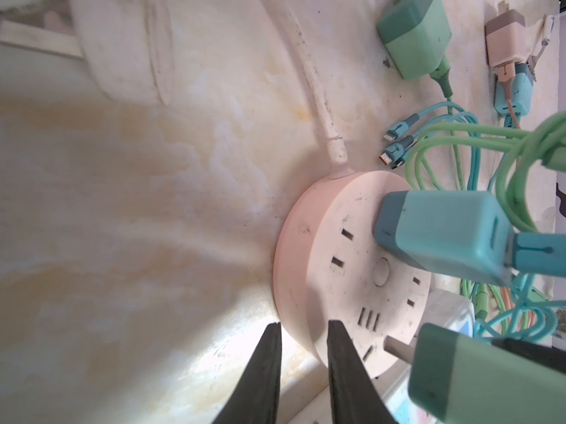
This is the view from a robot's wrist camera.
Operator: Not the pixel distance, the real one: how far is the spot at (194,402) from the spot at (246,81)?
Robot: 13.3 centimetres
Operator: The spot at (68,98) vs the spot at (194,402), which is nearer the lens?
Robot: the spot at (68,98)
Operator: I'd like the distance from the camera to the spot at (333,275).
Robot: 10.5 centimetres
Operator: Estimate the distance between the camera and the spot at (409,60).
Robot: 15.2 centimetres
